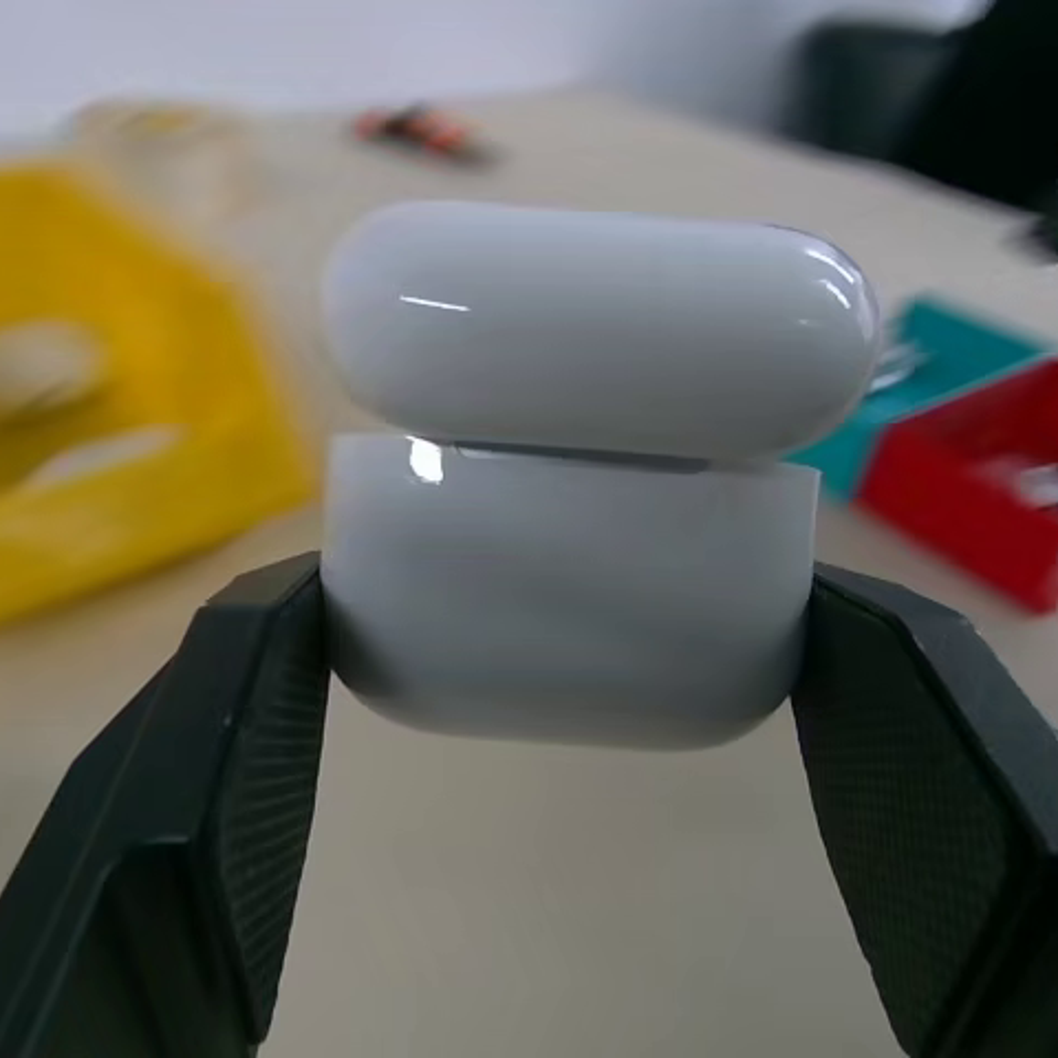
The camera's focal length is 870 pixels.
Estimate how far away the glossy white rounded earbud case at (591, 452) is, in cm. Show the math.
Physical span ≈ 5.1 cm
Opposite edges: (571, 739), (609, 213)
Apparent span = √((609 − 571)² + (739 − 213)²) = 527 px
Depth = focal length × physical span / apparent span = 870 × 5.1 / 527 = 8.4 cm
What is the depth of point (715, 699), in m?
0.086
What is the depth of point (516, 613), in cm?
8.5
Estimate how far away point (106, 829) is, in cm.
6.0
